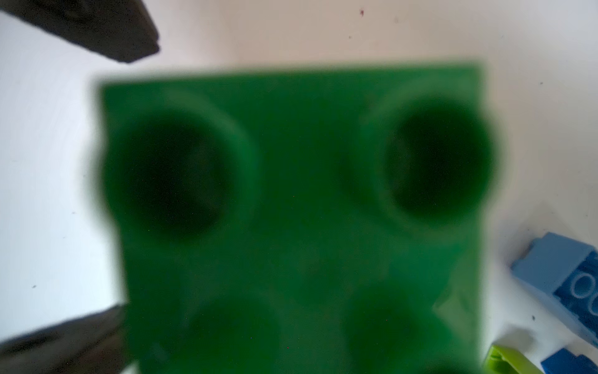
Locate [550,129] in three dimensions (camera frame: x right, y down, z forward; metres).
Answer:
(0.144, -0.030, 0.121)

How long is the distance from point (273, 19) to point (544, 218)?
0.615 ft

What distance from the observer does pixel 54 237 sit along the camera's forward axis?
0.105m

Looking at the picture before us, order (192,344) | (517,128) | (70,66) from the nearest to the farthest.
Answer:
(192,344)
(70,66)
(517,128)

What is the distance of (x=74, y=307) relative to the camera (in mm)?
110

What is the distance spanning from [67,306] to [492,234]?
0.783ft

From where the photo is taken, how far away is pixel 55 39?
0.312 feet

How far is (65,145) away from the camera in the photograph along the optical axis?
0.101 meters

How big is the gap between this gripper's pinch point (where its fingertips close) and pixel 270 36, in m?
0.119

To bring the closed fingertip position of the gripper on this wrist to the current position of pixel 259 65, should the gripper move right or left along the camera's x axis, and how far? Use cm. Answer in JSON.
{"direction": "left", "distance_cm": 2.2}

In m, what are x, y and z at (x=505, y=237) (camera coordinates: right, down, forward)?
(0.122, 0.030, 0.125)

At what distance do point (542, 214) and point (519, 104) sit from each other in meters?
0.064

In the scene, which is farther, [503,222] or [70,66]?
[503,222]

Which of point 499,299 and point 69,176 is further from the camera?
point 499,299

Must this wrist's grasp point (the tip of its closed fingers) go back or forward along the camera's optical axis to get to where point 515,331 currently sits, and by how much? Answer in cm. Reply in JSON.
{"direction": "forward", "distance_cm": 3.9}

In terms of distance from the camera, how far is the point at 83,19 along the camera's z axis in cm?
6.1

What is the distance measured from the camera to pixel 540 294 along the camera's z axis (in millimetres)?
112

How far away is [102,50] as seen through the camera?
71mm

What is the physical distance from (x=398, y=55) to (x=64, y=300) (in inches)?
8.31

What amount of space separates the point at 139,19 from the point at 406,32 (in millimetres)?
117

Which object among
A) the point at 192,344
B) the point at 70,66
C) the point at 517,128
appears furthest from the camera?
the point at 517,128

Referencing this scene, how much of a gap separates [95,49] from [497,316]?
0.234 meters

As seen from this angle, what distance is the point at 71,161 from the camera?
0.334 ft

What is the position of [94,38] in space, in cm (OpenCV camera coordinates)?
(-6.7, -4.4, 6.7)

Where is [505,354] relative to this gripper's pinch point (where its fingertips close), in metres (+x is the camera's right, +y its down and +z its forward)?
(0.124, 0.047, 0.033)

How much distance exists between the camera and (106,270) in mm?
109

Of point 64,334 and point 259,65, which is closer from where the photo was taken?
point 64,334
